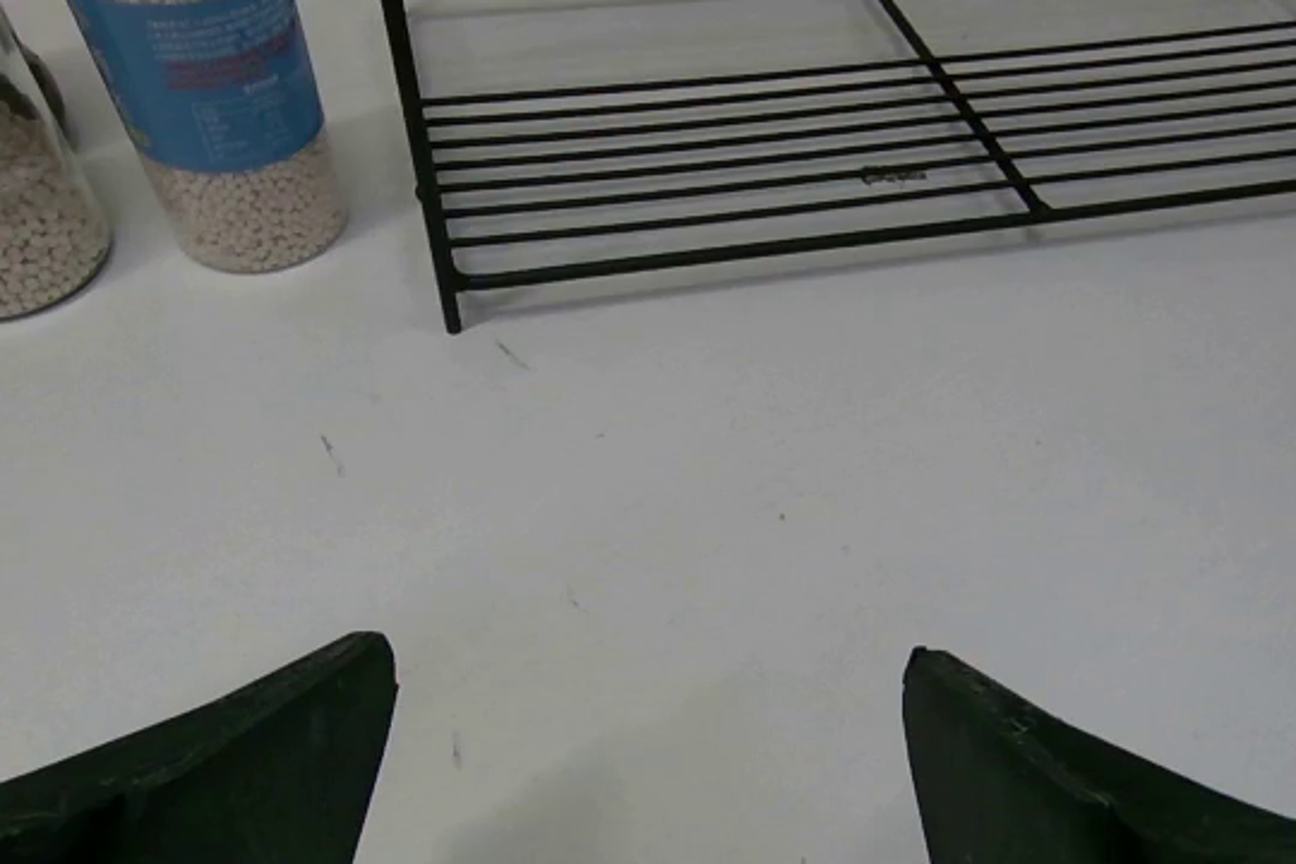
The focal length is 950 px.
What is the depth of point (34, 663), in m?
0.234
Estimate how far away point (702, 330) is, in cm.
31.4
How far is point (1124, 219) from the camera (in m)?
0.364
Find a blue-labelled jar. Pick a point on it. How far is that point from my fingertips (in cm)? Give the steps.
Where the fingertips would meet: at (643, 668), depth: about 14.9 cm
Blue-labelled jar: at (214, 111), depth: about 27.0 cm
Forward = object depth - fingertip depth = 27.0 - 14.9 = 12.1 cm
Right of the fingertips: about -12.9 cm
Down from the fingertips: about -14.7 cm
Straight-line distance = sqrt(forward^2 + right^2 + down^2) = sqrt(12.1^2 + (-12.9)^2 + (-14.7)^2) = 23.0 cm
